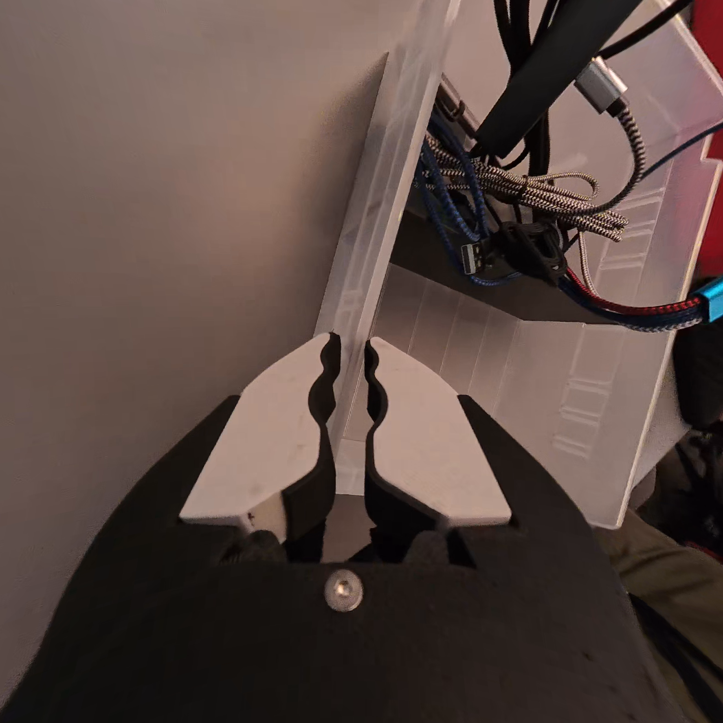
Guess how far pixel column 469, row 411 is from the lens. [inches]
Depth: 3.5 in.

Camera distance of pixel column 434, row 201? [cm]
16.5 cm.

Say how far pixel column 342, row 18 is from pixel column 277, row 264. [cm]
approx 15.7 cm

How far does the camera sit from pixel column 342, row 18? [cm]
Roughly 20.3 cm.

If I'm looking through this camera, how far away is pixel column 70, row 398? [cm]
16.8 cm, roughly.

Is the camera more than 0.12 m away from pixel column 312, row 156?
Yes

